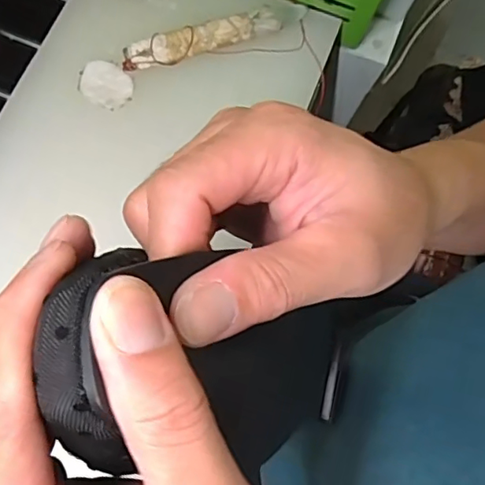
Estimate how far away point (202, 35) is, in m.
0.474
